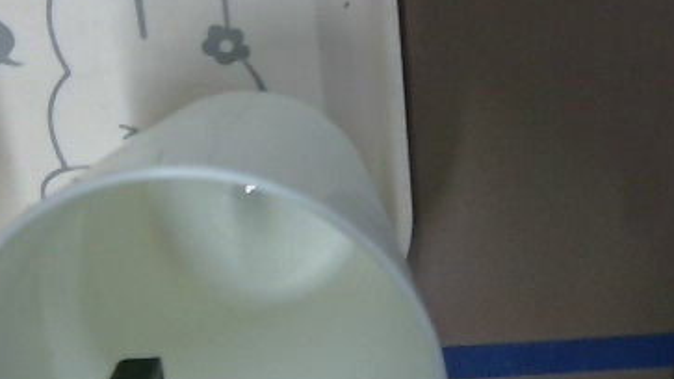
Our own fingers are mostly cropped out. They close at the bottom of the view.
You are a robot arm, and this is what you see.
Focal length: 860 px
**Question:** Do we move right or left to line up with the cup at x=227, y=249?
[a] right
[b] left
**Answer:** b

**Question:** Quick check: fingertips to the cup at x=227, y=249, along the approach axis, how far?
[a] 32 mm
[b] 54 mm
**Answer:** b

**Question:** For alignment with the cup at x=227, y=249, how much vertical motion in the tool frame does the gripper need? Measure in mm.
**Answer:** 6 mm up

